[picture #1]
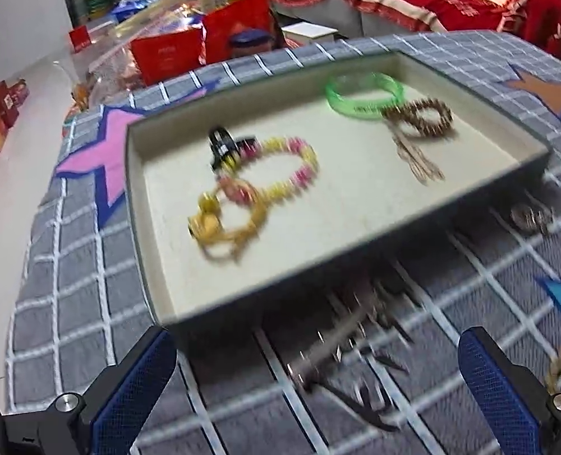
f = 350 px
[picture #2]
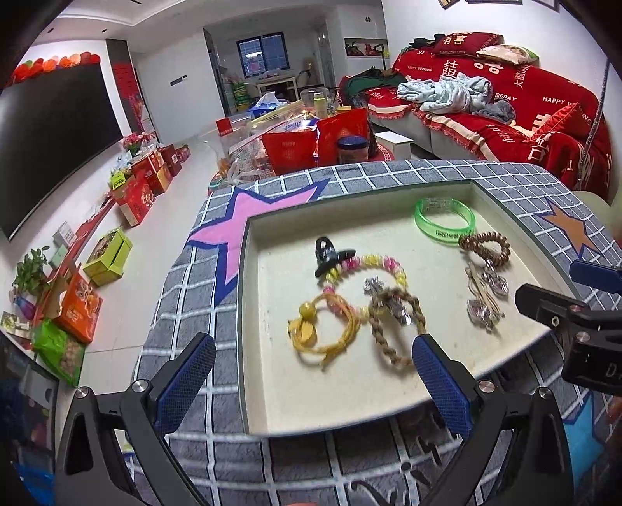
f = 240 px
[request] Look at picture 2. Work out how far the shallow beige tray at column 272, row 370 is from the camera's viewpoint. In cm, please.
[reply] 16.4 centimetres.
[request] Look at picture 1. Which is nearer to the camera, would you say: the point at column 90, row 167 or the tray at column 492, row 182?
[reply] The tray at column 492, row 182.
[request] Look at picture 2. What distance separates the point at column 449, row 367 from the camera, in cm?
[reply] 7.7 centimetres.
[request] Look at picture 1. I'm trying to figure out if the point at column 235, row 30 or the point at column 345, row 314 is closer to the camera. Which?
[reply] The point at column 345, row 314.
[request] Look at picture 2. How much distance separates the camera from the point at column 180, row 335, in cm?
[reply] 19.5 centimetres.
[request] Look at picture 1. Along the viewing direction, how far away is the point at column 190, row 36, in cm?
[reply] 61.2 centimetres.
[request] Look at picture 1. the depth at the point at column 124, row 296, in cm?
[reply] 19.8 centimetres.
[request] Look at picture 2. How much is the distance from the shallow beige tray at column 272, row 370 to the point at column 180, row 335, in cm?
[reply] 10.1 centimetres.
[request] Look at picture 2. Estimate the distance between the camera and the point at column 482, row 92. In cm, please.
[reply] 99.5 centimetres.
